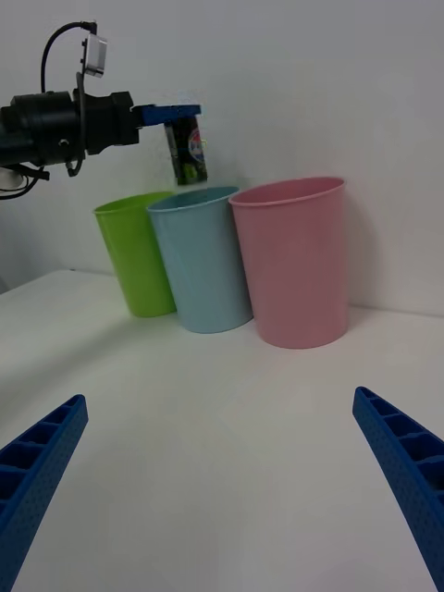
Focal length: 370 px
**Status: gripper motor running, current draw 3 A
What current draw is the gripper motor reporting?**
3 A

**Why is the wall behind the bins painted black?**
It isn't black; the wall is white.

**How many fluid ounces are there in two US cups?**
16 fluid ounces

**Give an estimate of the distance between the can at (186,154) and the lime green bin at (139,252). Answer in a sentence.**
The distance is about 19.7 centimeters.

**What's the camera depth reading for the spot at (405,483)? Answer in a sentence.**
It's roughly 10.2 centimeters from the lens.

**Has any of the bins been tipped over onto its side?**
No, they're all upright.

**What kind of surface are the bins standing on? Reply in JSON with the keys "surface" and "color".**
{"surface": "flat, smooth surface", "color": "white"}

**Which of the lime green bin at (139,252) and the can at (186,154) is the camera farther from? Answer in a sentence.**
The farther one is the lime green bin.

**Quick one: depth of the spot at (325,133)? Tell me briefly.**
Approximately 49.8 centimeters.

